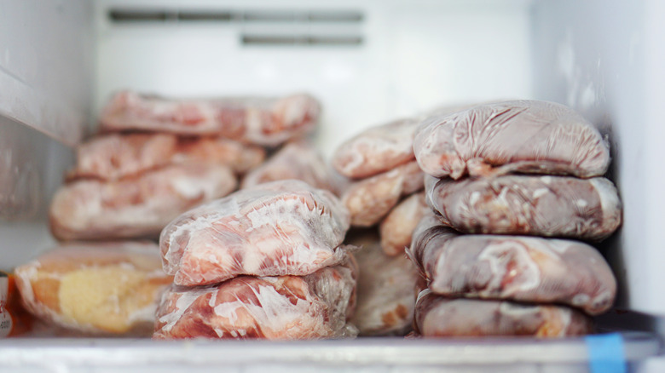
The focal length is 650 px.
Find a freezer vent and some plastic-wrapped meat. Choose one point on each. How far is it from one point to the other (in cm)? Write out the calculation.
Freezer vent: pixel (262, 24), depth: about 73.0 cm
Plastic-wrapped meat: pixel (215, 117), depth: about 67.0 cm
Difference across the image: about 11.8 cm
Depth difference = 73.0 - 67.0 = 6.0 cm
Total distance = sqrt(difference across the image^2 + depth difference^2) = sqrt(11.8^2 + 6.0^2) = 13.2 cm
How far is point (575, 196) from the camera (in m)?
0.457
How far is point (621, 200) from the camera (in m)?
0.470
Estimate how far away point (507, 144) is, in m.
0.460
